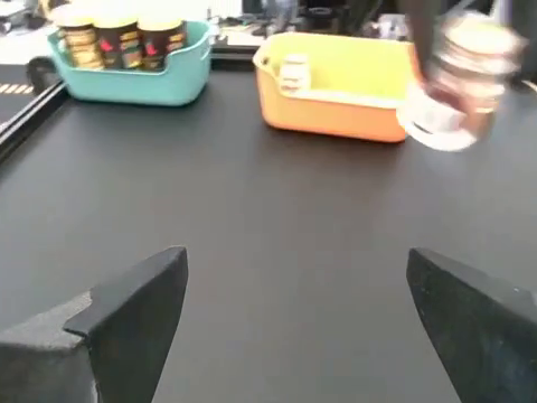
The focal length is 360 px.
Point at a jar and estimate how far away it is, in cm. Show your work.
Position in the image: (449, 106)
Edges: (428, 66), (498, 101)
Apparent size = √((498 − 428)² + (101 − 66)²) = 78 px
Physical size ≈ 3.9 cm
Depth = focal length × physical size / apparent size = 360 × 3.9 / 78 = 18.0 cm
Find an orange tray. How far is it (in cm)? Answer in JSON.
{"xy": [363, 67], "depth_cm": 50.4}
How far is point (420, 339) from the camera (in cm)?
24.7
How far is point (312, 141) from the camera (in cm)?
43.9
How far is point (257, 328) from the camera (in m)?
0.251
